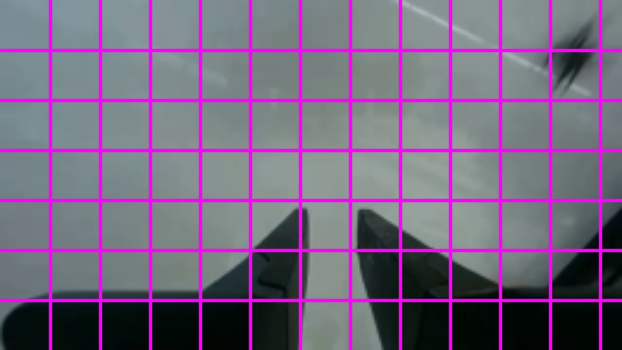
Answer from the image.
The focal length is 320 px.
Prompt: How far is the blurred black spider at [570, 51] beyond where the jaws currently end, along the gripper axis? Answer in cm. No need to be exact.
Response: roughly 7 cm

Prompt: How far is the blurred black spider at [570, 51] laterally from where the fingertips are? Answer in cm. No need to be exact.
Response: right by 12 cm

